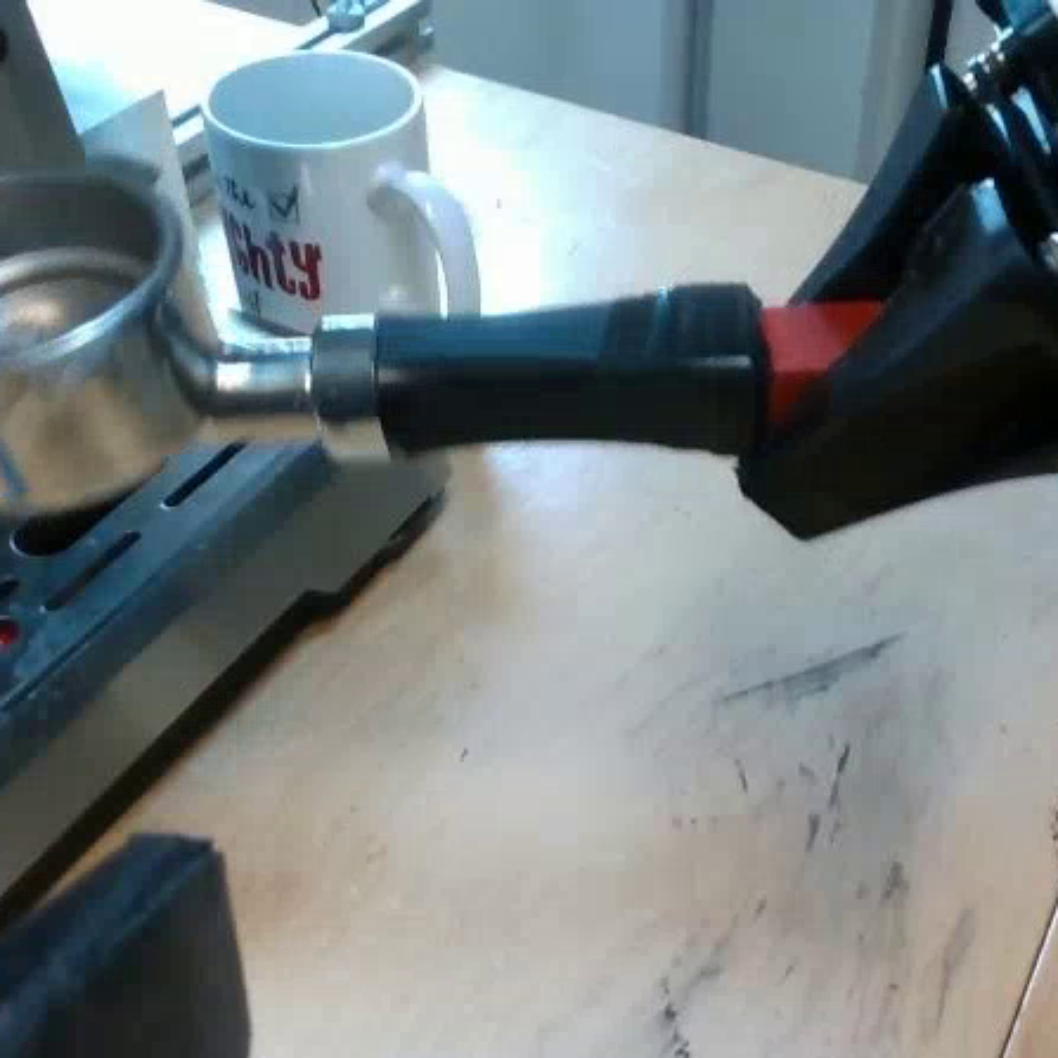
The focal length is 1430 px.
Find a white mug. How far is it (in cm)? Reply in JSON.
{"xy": [323, 178], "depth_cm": 51.7}
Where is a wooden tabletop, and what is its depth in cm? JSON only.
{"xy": [796, 782], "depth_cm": 43.6}
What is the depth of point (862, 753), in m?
0.45
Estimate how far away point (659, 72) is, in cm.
138.5
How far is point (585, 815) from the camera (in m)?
0.42
